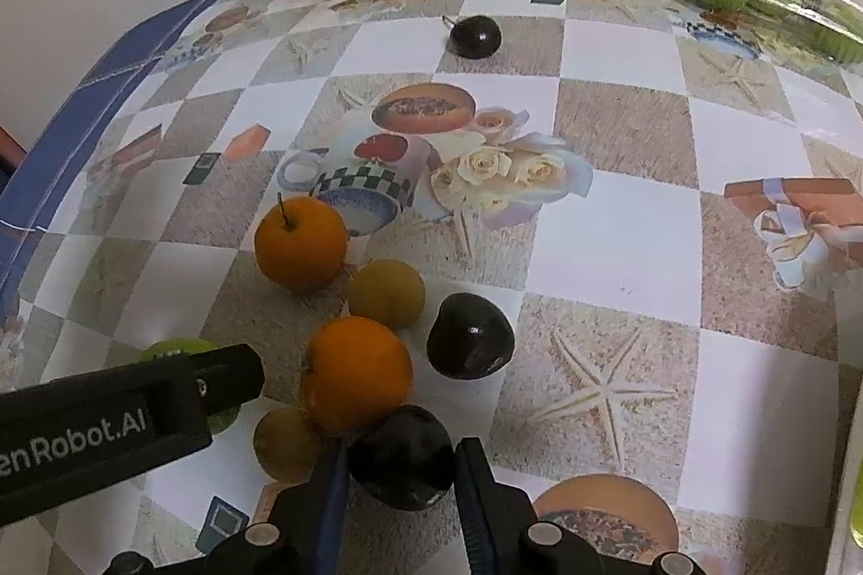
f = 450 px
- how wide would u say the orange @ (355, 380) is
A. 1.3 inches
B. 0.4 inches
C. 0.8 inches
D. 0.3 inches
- A
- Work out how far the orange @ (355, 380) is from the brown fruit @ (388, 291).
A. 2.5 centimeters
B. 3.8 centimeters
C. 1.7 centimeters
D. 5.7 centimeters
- B
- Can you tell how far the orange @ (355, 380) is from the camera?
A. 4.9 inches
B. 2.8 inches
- A
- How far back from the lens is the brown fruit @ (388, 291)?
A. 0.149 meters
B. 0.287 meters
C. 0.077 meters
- A
